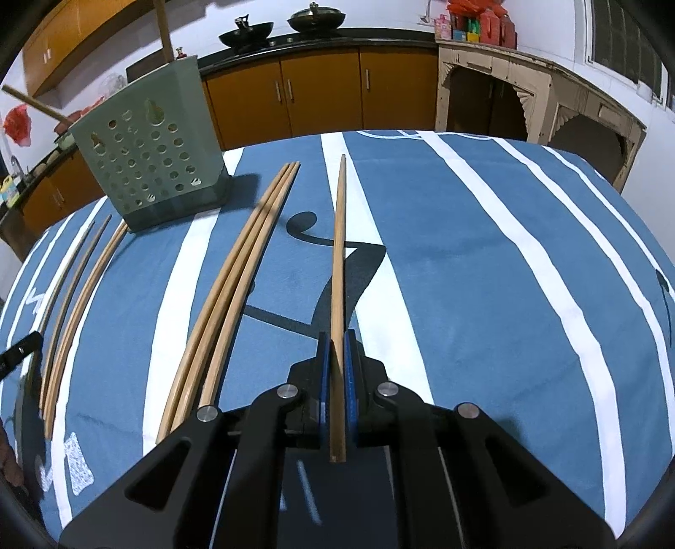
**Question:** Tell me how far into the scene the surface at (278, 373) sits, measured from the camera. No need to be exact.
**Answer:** around 12 cm

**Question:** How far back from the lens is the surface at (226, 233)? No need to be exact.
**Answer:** around 20 cm

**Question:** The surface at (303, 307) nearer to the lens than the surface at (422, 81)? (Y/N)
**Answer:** Y

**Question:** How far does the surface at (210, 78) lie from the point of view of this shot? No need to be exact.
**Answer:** around 90 cm

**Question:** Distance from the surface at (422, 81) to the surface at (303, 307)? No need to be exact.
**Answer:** around 142 cm

